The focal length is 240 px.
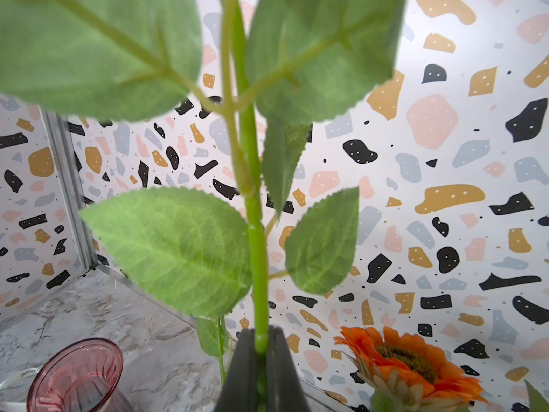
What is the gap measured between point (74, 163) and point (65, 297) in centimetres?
32.5

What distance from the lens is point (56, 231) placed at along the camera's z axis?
59.3cm

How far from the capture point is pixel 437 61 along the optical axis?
28.9 centimetres

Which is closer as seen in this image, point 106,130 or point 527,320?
point 527,320

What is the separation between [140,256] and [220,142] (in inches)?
14.50

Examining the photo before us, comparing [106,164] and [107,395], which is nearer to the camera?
[107,395]

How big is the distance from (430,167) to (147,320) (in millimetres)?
678

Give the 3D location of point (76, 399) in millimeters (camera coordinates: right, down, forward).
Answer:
(-267, 242, 301)

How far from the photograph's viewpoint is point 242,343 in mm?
82

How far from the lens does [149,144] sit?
0.47 metres

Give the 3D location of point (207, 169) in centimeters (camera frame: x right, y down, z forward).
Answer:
(-13.2, -6.7, 45.1)

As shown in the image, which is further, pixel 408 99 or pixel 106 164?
pixel 106 164

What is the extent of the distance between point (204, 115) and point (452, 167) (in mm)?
381

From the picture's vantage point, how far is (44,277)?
0.60m

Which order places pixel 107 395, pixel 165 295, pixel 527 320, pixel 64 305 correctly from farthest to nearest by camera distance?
pixel 64 305
pixel 527 320
pixel 107 395
pixel 165 295

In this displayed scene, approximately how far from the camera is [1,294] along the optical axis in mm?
521

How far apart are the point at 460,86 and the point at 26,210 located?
843mm

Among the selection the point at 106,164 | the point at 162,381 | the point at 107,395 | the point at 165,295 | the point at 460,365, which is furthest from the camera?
the point at 106,164

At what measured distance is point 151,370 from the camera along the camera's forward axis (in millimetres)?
502

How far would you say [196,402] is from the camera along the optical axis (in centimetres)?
47.6

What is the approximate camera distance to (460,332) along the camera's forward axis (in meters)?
0.40

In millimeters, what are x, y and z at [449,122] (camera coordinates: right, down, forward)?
(218, -97, 306)

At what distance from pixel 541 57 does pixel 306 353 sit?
0.58 metres
